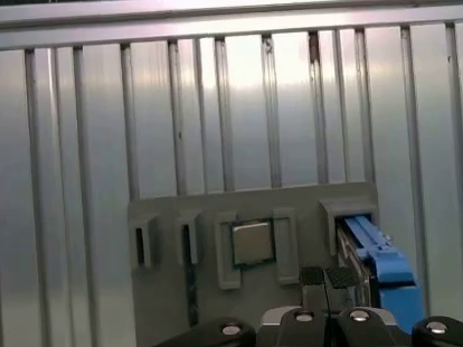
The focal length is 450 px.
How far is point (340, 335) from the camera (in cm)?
11.0
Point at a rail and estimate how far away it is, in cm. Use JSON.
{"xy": [298, 5], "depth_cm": 38.1}
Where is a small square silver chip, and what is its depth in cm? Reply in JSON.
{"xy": [252, 241], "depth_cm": 35.7}
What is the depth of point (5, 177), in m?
0.368
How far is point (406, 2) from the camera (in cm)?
38.9
